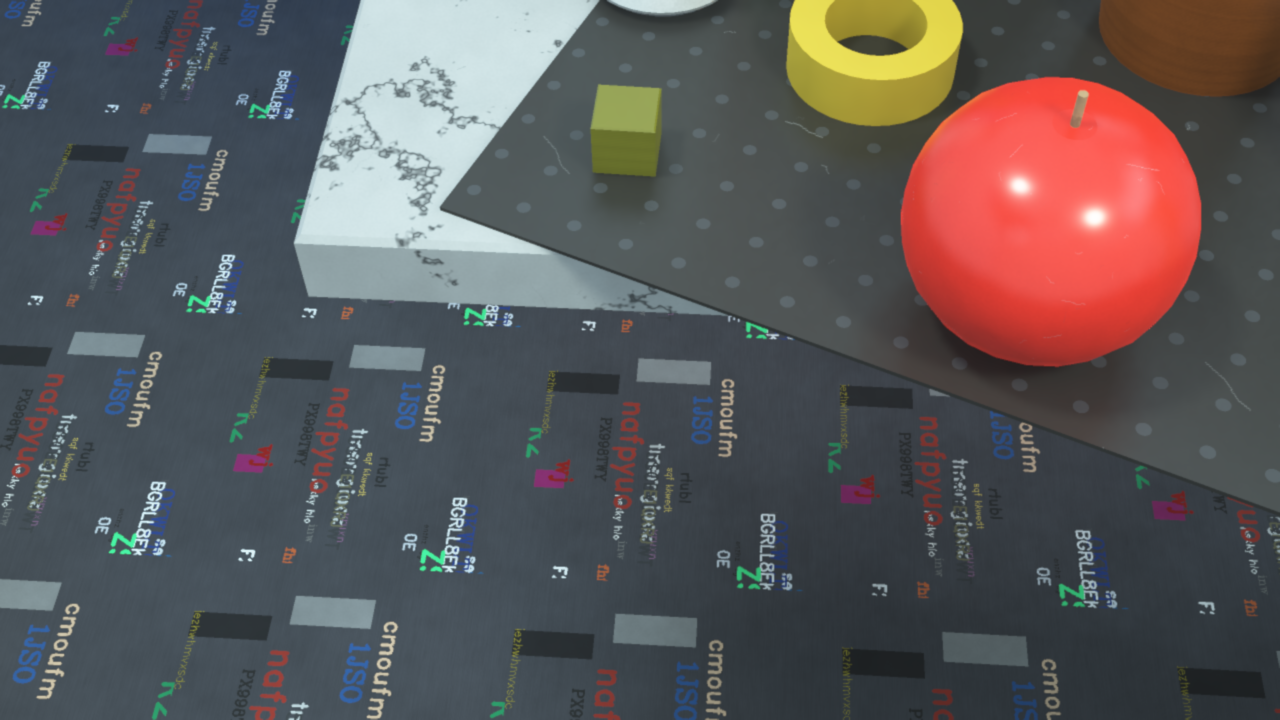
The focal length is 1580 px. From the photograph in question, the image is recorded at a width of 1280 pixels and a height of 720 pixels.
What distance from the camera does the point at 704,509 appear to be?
1199 millimetres

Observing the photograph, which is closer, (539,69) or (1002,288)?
(1002,288)

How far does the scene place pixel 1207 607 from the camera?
114.2cm

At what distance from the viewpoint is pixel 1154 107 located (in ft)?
1.624

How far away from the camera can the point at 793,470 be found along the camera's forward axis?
4.003 feet

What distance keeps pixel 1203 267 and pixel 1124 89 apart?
7.6cm

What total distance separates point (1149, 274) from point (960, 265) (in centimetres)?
4.6

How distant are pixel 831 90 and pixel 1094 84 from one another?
3.89 inches

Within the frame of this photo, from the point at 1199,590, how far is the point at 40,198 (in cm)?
102.8

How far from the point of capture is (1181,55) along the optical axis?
0.486m

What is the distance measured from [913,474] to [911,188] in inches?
32.50

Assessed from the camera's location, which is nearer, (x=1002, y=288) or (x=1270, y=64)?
(x=1002, y=288)

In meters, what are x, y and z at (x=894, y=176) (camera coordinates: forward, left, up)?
(0.478, -0.077, 0.056)

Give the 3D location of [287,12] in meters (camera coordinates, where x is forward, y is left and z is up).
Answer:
(1.562, 0.349, 0.344)

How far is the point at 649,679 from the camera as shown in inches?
43.82

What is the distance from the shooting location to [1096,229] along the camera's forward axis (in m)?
0.381

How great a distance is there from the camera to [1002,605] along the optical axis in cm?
114.5

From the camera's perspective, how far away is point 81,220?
1.393 metres

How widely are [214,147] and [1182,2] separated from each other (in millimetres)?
1126

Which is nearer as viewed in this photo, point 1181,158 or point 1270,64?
point 1181,158

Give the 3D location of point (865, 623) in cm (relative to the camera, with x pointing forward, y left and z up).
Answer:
(113.8, -16.3, -19.0)
